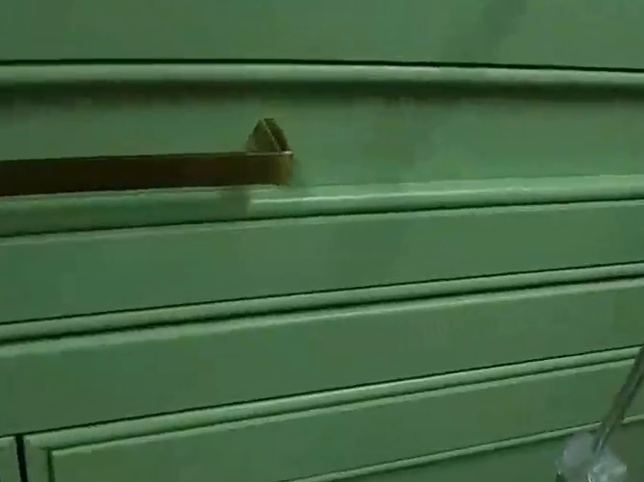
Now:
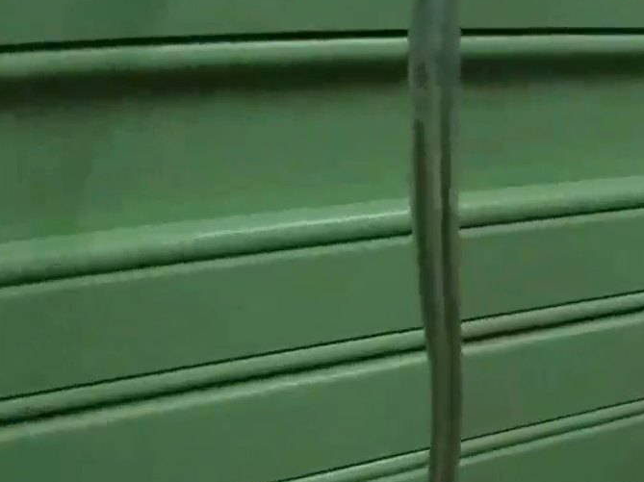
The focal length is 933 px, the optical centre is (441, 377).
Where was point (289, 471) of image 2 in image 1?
[480, 363]
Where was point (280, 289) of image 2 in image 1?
[512, 232]
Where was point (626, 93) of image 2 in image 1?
out of view
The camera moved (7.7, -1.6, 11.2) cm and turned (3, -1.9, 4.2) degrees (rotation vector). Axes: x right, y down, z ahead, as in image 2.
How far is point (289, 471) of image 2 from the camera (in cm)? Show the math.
In image 1: (480, 363)
Lens distortion: small
Without the rotation = (480, 363) rotated by (-3, 1.9, -4.2) degrees = (512, 408)
Disparity in x = 512 - 289 = 223 px
Pixels from centre = 512 - 441 = 71 px
Depth = (focal length · move right - pixels from centre · move ahead) / disparity = (933 · 7.7 - 71 · 11.2) / 223 = (7184.1 - 795.2) / 223 = 6388.9 / 223 = 28.6 cm
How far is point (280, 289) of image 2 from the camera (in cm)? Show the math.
In image 1: (512, 232)
Lens distortion: small
Without the rotation = (512, 232) rotated by (-3, 1.9, -4.2) degrees = (534, 275)
Disparity in x = 534 - 280 = 254 px
Pixels from centre = 534 - 441 = 93 px
Depth = (focal length · move right - pixels from centre · move ahead) / disparity = (933 · 7.7 - 93 · 11.2) / 254 = (7184.1 - 1041.6) / 254 = 6142.5 / 254 = 24.2 cm
